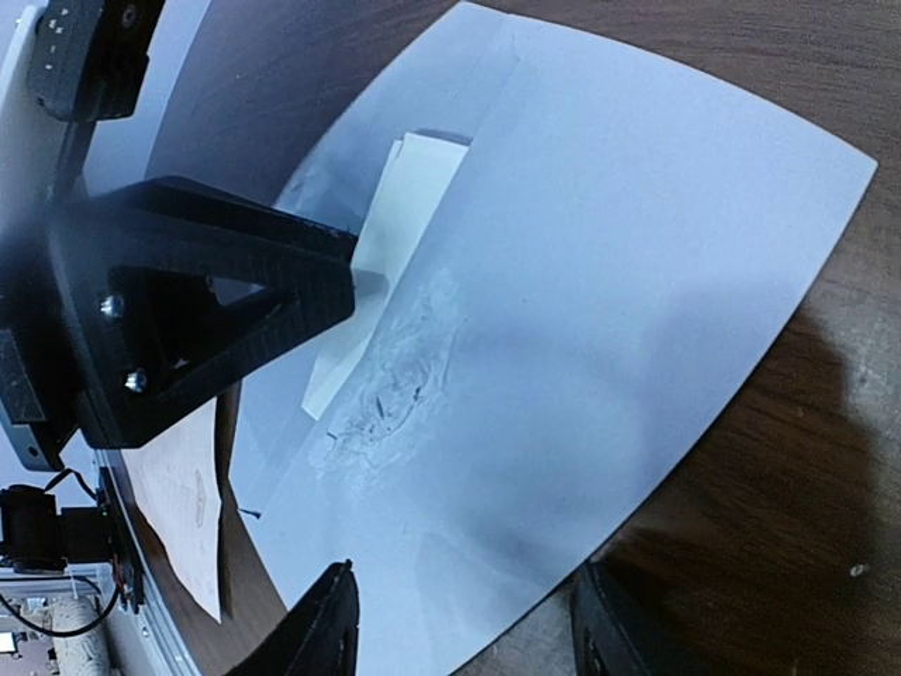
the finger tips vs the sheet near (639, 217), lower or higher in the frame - Lower.
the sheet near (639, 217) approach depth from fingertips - 36 millimetres.
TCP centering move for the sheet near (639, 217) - Right: 38 millimetres and up: 72 millimetres.
